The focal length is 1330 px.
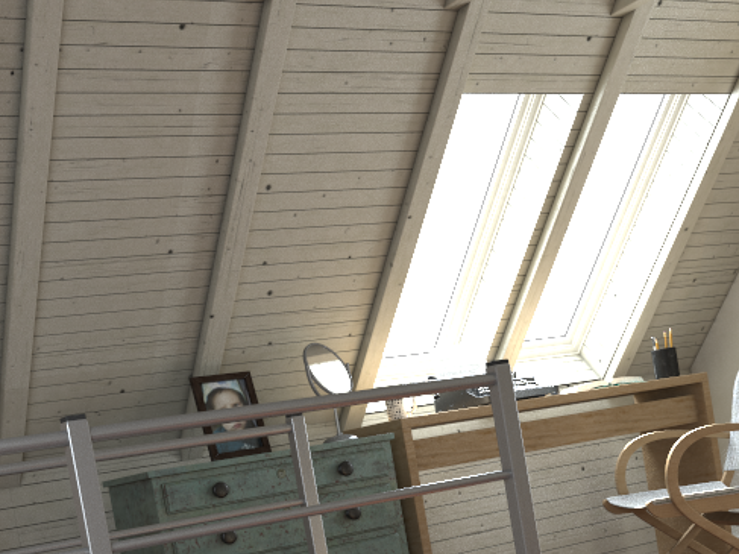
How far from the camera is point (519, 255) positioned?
15.2 feet

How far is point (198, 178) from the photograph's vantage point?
149 inches

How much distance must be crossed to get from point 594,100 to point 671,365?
1.06 m

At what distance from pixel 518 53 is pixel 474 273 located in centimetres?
97

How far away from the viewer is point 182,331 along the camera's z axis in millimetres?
4075

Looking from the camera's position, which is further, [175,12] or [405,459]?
[405,459]

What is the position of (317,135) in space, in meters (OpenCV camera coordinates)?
(-0.14, -0.39, 3.90)

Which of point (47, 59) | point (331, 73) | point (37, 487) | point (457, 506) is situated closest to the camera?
point (47, 59)

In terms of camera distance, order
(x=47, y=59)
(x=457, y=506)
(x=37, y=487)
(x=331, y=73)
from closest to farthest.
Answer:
(x=47, y=59)
(x=331, y=73)
(x=37, y=487)
(x=457, y=506)

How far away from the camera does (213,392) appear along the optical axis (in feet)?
13.2

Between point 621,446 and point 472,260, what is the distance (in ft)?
3.50

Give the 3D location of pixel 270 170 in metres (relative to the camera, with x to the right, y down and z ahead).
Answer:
(-0.27, -0.29, 3.89)

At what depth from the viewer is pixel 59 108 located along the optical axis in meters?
3.47

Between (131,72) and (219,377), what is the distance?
97 centimetres

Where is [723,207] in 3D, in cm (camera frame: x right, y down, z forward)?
(130, -25, 498)

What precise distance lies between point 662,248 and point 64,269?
225 centimetres

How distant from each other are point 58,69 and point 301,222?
91 centimetres

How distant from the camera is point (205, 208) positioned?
3858 mm

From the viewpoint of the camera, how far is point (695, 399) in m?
4.82

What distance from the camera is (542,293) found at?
4.71 meters

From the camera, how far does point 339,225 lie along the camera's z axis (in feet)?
13.6

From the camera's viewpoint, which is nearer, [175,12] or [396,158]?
[175,12]
